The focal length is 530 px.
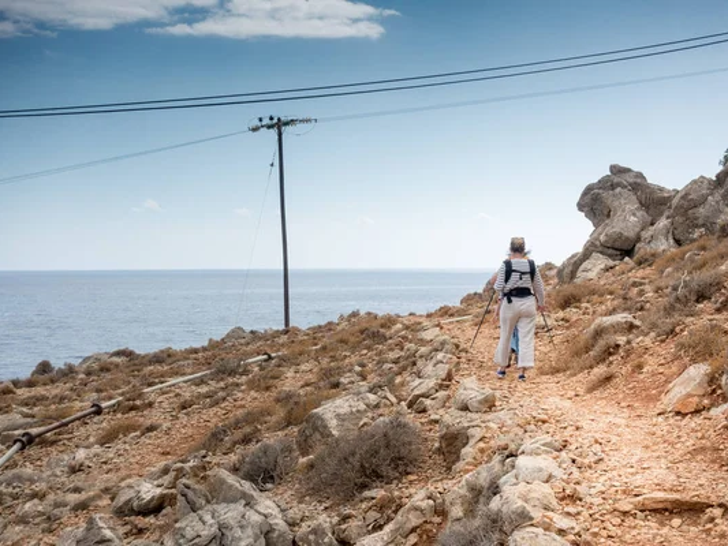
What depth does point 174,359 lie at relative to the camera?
81.6 feet

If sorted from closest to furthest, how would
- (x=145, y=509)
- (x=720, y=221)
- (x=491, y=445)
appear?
(x=491, y=445) → (x=145, y=509) → (x=720, y=221)

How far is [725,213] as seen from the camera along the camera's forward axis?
21.1 meters

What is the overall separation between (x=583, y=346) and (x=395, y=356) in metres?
5.86

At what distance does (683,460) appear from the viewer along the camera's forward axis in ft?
20.8

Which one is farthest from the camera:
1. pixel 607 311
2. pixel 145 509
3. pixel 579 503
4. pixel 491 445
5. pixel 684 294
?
pixel 607 311

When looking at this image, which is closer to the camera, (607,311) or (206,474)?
(206,474)

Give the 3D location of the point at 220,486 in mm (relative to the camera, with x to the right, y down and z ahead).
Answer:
(-2334, 3477, 8645)

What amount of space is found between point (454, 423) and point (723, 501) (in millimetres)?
4055

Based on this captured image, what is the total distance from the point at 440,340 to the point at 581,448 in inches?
326

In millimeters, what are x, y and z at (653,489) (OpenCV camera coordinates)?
(3000, 2246, 5614)

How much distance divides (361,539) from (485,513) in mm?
1945

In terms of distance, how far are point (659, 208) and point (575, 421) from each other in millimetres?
22837

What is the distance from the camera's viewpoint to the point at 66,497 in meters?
11.4

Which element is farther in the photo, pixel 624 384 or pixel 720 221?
pixel 720 221

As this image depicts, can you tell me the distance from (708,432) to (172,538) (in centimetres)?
732

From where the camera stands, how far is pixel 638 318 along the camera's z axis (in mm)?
12747

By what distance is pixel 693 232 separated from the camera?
22.0 meters

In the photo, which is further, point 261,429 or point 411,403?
point 261,429

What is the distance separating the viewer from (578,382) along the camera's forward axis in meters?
10.7

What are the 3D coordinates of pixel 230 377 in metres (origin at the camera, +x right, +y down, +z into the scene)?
(-4.83, 3.77, 19.16)

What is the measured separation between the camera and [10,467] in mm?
13490

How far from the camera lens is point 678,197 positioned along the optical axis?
23.2 metres
